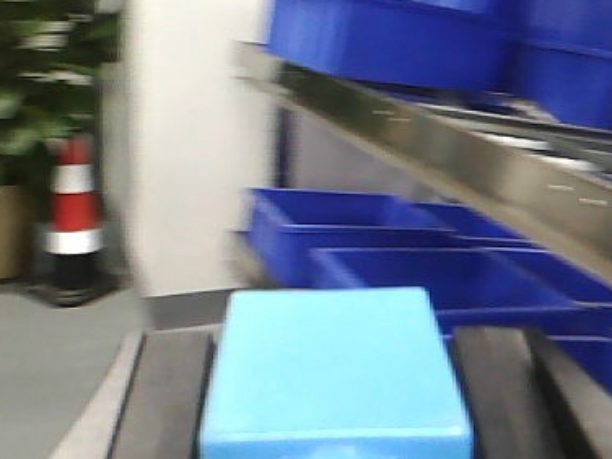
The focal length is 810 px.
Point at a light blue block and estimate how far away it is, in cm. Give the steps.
Pixel: (337, 441)
Opposite edges: (201, 437), (471, 437)
Span in the image = 471 - 201 = 270 px
Physical span: about 3.0 cm
Distance from the camera = focal length * physical span / span in the image = 810 * 3.0 / 270 = 9.0 cm
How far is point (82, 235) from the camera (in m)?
2.47
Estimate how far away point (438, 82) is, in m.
1.69
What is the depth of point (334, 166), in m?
2.37
